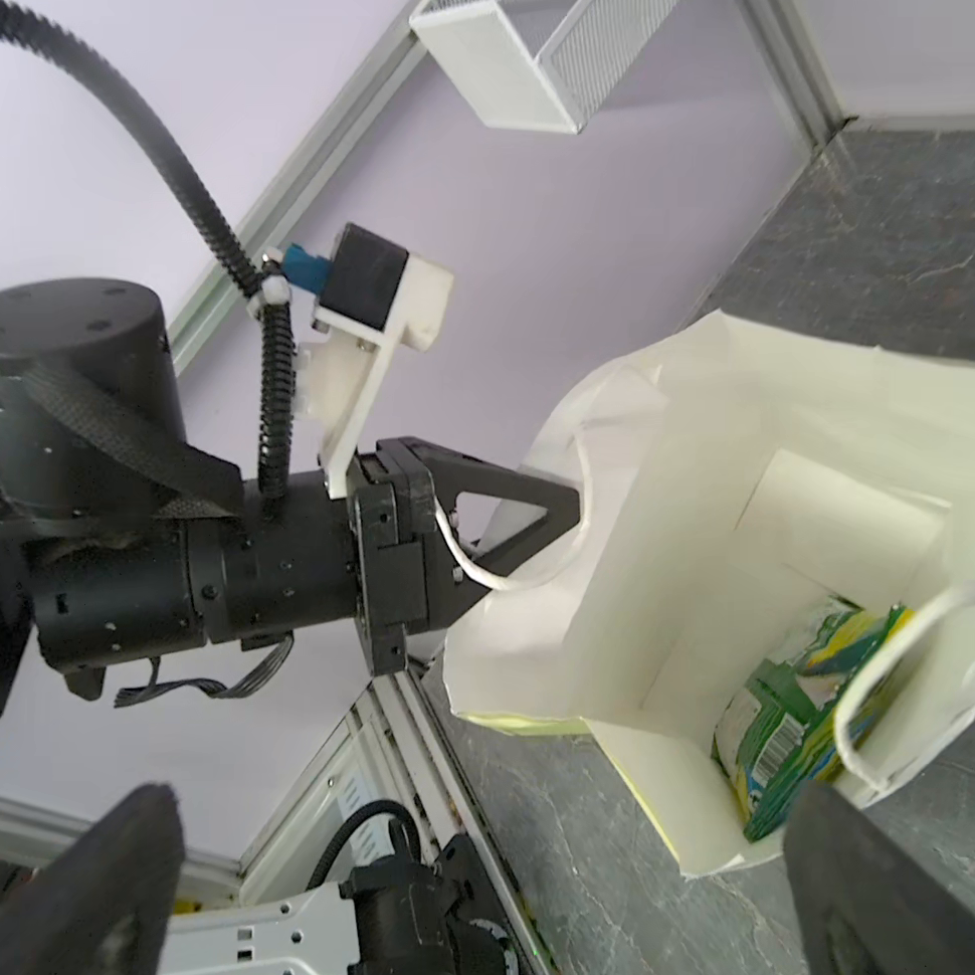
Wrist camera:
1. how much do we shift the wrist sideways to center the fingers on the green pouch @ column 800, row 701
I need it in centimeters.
Probably 20 centimeters to the right.
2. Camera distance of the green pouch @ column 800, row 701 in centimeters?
About 43 centimeters.
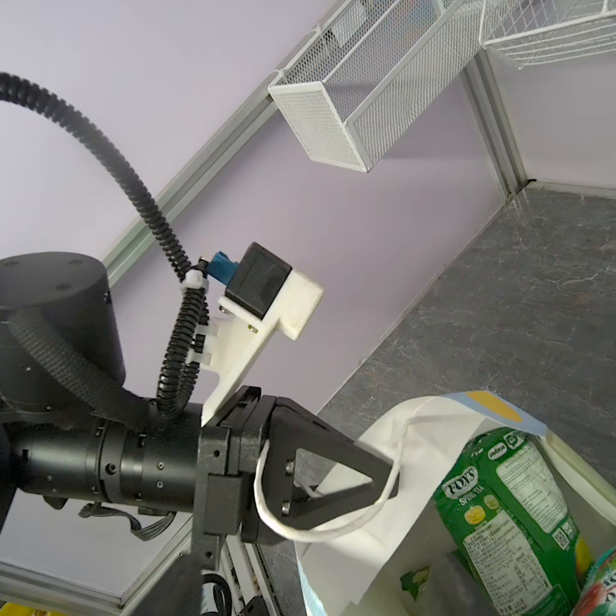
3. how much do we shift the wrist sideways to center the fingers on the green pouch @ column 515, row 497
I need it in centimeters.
Probably 14 centimeters to the right.
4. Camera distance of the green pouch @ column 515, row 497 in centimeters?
About 27 centimeters.
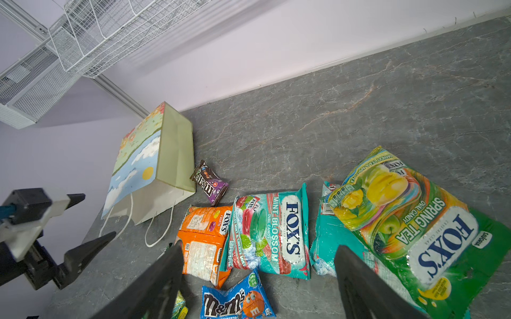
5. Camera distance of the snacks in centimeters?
About 29 centimeters.
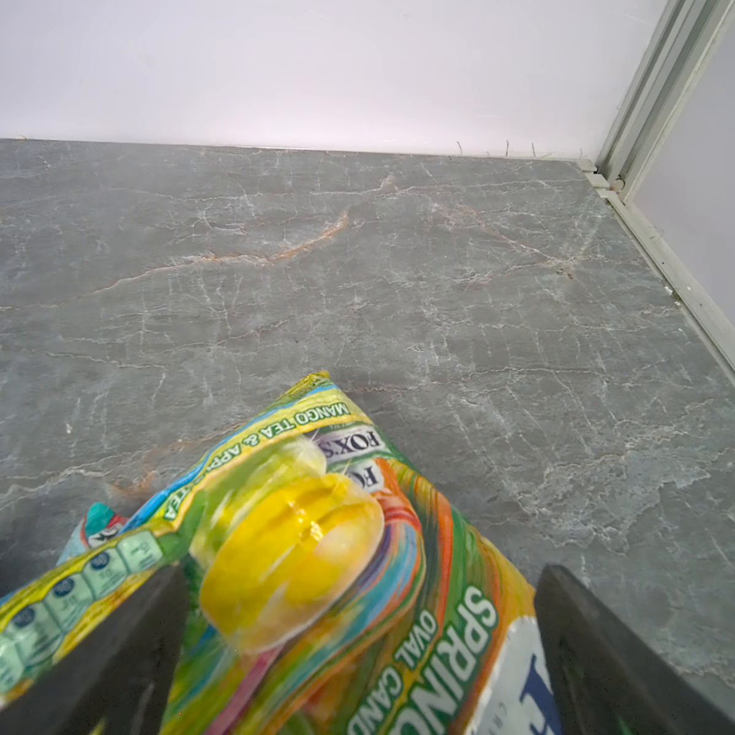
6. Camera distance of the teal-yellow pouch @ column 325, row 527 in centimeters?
About 11 centimeters.
